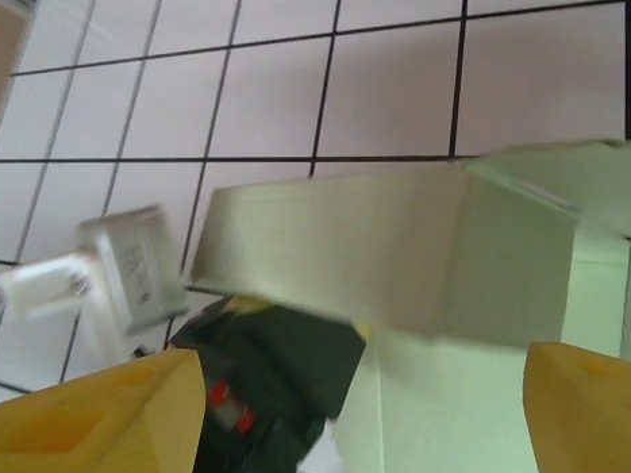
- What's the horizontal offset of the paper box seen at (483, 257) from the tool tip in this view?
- 2.6 cm right or so.
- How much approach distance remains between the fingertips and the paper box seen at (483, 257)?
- Roughly 2.6 cm.
